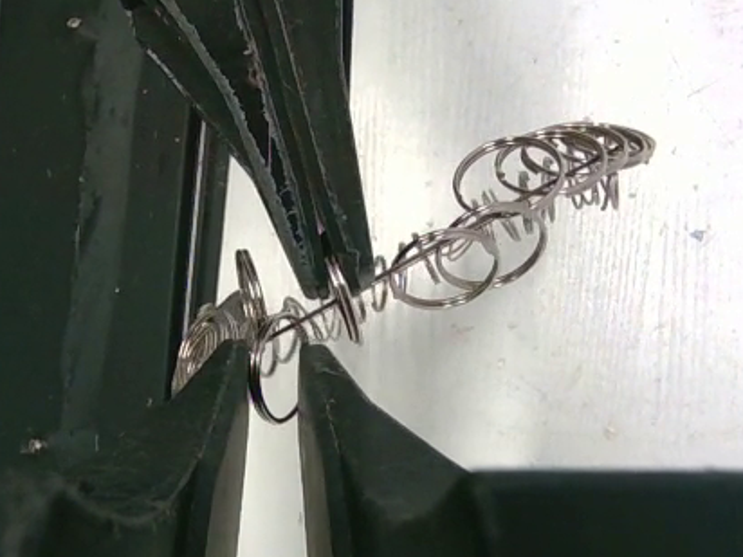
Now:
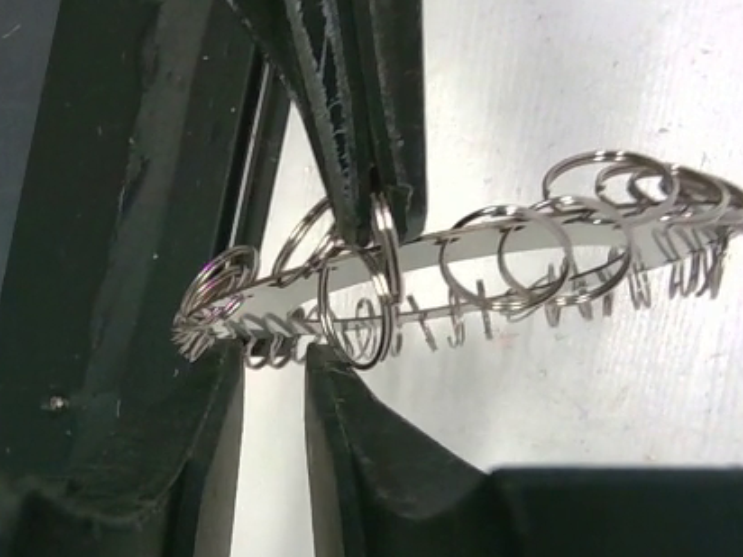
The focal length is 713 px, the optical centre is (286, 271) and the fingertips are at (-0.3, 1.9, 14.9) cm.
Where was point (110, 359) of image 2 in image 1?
[83, 396]
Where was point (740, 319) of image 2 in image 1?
[677, 290]
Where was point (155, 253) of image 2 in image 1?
[117, 287]
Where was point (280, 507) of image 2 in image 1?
[274, 515]
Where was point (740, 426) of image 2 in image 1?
[688, 390]
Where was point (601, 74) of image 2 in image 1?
[523, 72]
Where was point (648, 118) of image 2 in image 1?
[571, 109]
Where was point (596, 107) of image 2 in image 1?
[522, 103]
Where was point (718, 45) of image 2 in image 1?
[627, 35]
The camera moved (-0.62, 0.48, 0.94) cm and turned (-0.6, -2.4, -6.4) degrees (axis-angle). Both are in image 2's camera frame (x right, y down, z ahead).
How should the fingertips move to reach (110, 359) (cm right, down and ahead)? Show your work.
Match in image 1: (83, 396)
Lens distortion: small
With the camera's turn undone = (83, 396) rotated by (0.6, 2.4, 6.4) degrees = (103, 366)
Disparity in x = 103 - 110 = -7 px, too small to triangulate
Depth ≈ 39.0 cm
Right of the camera = (x - centre x) × depth / focal length = (110 - 286) × 39.0 / 713 = -9.6 cm
Down from the camera = (y - centre y) × depth / focal length = (359 - 271) × 39.0 / 713 = 4.8 cm
Offset = (right, down, depth) - fingertips = (-9.6, 4.8, 39.0) - (-0.3, 1.9, 14.9) = (-9.3, 2.9, 24.1) cm
Between the fingers? no
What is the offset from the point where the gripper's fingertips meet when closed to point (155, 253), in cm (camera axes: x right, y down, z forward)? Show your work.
Match in image 1: (117, 287)
Lens distortion: small
With the camera's turn undone = (117, 287) rotated by (0.6, 2.4, 6.4) degrees = (148, 262)
Disparity in y = 262 - 253 = 9 px, too small to triangulate
Depth ≈ 38.6 cm
Right of the camera = (x - centre x) × depth / focal length = (155 - 286) × 38.6 / 713 = -7.1 cm
Down from the camera = (y - centre y) × depth / focal length = (253 - 271) × 38.6 / 713 = -1.0 cm
Offset = (right, down, depth) - fingertips = (-7.1, -1.0, 38.6) - (-0.3, 1.9, 14.9) = (-6.8, -2.9, 23.7) cm
Between the fingers? no
